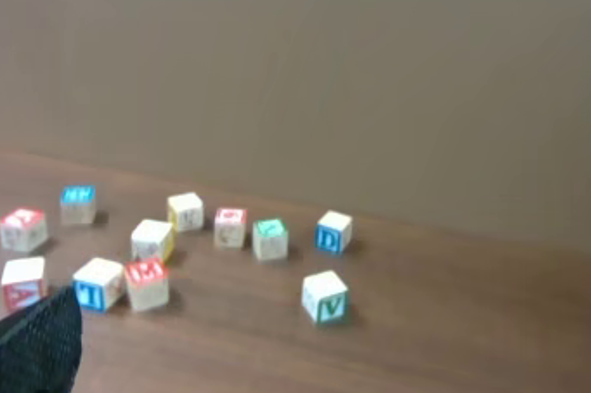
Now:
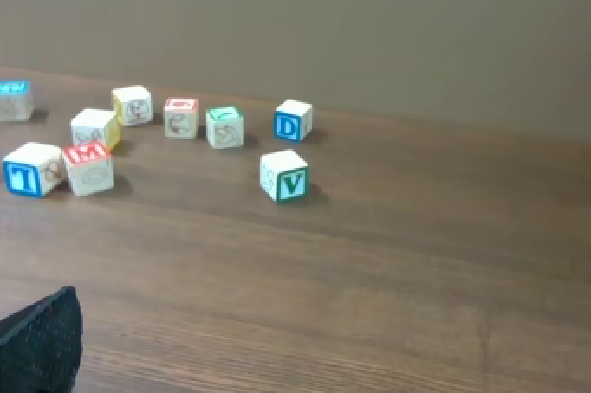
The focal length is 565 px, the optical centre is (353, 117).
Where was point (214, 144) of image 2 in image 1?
[259, 257]
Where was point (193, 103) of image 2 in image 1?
[241, 214]
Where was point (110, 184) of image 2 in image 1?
[165, 300]
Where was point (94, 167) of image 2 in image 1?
[152, 286]
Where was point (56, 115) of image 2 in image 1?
[116, 218]
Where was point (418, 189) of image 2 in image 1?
[452, 312]
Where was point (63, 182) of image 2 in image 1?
[123, 297]
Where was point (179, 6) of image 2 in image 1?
[232, 116]
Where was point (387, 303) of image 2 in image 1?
out of view
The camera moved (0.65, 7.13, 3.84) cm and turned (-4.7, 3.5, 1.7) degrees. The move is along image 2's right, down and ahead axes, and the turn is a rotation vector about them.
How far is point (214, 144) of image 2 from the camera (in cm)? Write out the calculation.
Same point in image 1: (259, 257)
Lens distortion: small
Without the rotation = (259, 257) rotated by (4.7, -3.5, -1.7) degrees = (229, 213)
Shift in y = 213 - 144 = 69 px
Pixels from centre = 213 - 117 = 96 px
Depth = (focal length * move down - pixels from centre * move ahead) / shift = (565 * 7.13 - 96 * 3.84) / 69 = (4028.45 - 368.64) / 69 = 3659.81 / 69 = 53.0 cm
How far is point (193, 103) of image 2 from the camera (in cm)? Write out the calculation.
Same point in image 1: (241, 214)
Lens distortion: small
Without the rotation = (241, 214) rotated by (4.7, -3.5, -1.7) degrees = (208, 172)
Shift in y = 172 - 103 = 69 px
Pixels from centre = 172 - 117 = 55 px
Depth = (focal length * move down - pixels from centre * move ahead) / shift = (565 * 7.13 - 55 * 3.84) / 69 = (4028.45 - 211.2) / 69 = 3817.25 / 69 = 55.3 cm
